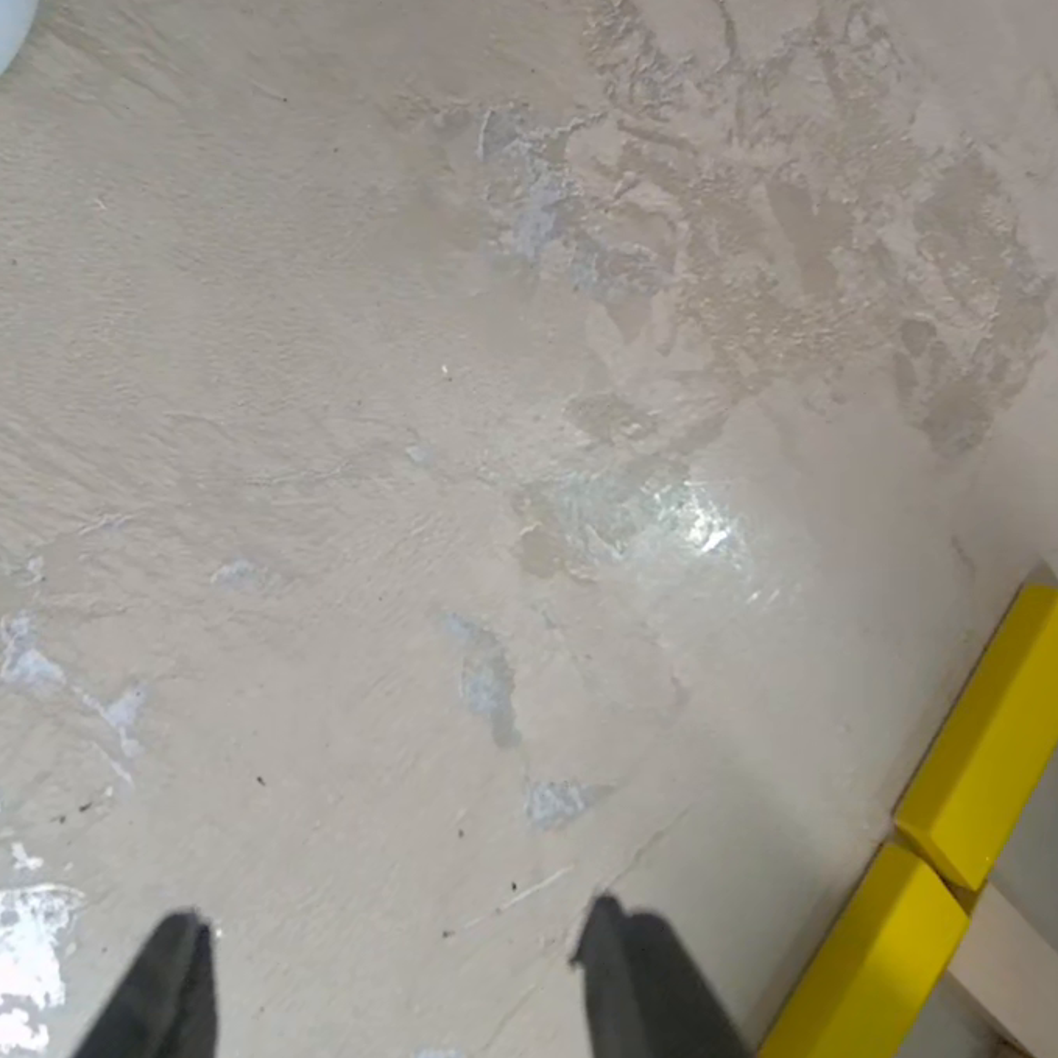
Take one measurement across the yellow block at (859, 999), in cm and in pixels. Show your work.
Physical size ≈ 3.5 cm
Edge pixels: (806, 969), (907, 1028)
Size in pixels = √((907 − 806)² + (1028 − 969)²) = 117 px
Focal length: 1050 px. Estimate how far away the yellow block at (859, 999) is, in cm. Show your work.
Depth = focal length × physical size / size in pixels = 1050 × 3.5 / 117 = 31.4 cm
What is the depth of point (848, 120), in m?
0.326
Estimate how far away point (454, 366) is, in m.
0.270
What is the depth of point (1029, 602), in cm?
35.2
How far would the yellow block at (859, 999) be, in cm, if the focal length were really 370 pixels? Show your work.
Depth = focal length × physical size / size in pixels = 370 × 3.5 / 117 = 11.1 cm
